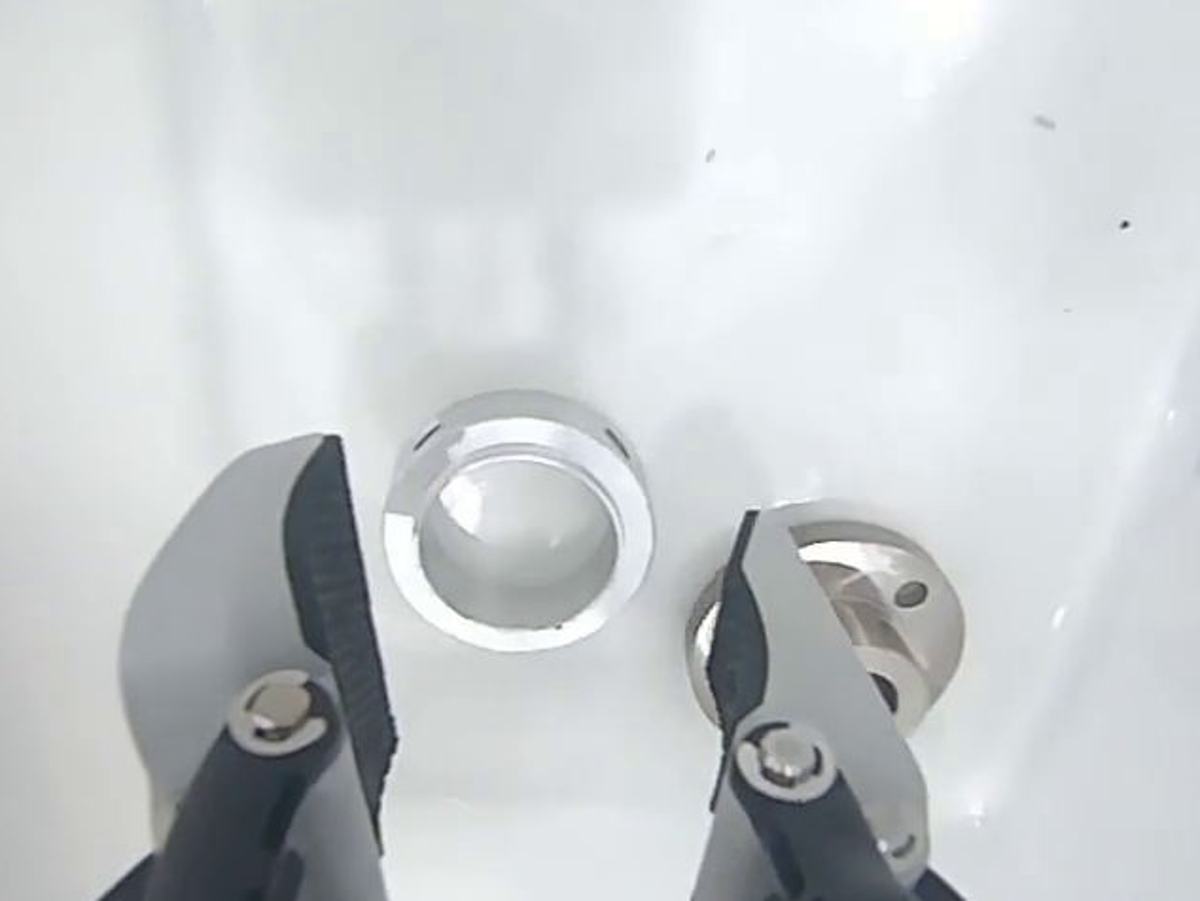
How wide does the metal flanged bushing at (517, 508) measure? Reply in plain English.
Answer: From the image, the width of the metal flanged bushing at (517, 508) is estimated at 4.9 centimeters.
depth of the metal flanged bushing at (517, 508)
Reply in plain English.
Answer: The distance from the camera to the metal flanged bushing at (517, 508) is 17.7 centimeters.
